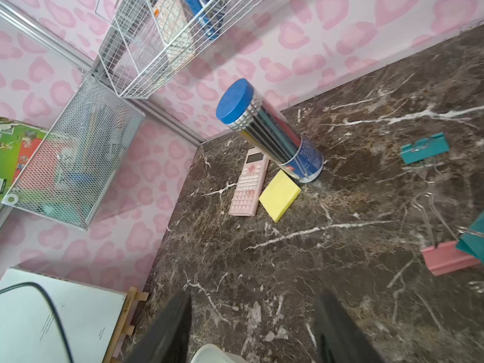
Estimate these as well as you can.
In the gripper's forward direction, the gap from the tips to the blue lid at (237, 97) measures 11 in.
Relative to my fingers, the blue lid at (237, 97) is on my left.
